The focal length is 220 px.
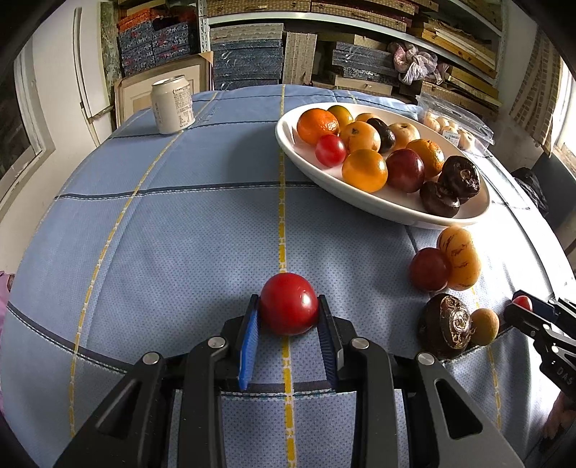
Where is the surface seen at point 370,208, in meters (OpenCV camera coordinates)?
(0.058, -0.026, 0.150)

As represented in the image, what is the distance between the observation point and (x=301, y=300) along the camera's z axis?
10.5cm

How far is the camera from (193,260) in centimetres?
14.6

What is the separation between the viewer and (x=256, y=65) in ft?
2.992

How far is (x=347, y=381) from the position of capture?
0.215ft

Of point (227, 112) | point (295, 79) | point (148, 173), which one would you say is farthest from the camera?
point (295, 79)

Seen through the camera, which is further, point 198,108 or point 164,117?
point 198,108

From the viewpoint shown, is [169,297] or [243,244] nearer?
[169,297]

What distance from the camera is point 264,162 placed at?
22.2 centimetres

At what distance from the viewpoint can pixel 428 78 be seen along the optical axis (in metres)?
0.792

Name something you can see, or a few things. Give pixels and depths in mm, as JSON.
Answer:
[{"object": "red fruit", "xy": [288, 303], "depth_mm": 104}]

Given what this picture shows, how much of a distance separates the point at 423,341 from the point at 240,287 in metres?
0.121

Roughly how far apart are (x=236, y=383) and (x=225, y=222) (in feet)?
0.417

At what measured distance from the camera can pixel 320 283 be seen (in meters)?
0.140

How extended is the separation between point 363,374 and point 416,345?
0.254ft

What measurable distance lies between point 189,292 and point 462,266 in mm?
178

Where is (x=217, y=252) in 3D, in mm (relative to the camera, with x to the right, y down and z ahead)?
(-51, 5, 152)

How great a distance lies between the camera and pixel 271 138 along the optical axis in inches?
10.19
